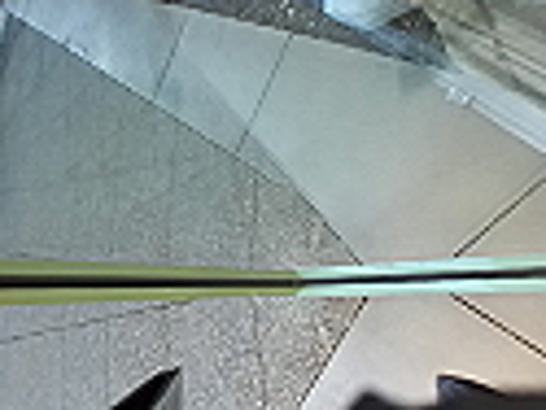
Question: From where the camera is, is point column 430, row 250 the more distant one compared to point column 395, row 102?
Answer: Yes.

Question: Work out how far point column 168, row 154 is from point column 452, row 181. Roughly is fine.
Answer: Close to 90 cm.

Question: Is point column 299, row 351 more in the foreground than point column 168, row 154?
Answer: Yes.

Question: Which one is more in the foreground, point column 460, row 133 or point column 504, row 228?
Answer: Going with point column 460, row 133.

Question: What depth would a depth sensor at the camera report for point column 452, row 181? Roughly is fine.
Answer: Looks like 106 cm.

Question: dist point column 504, row 228 to point column 299, row 351? Roughly is fine.
Answer: They're about 63 cm apart.

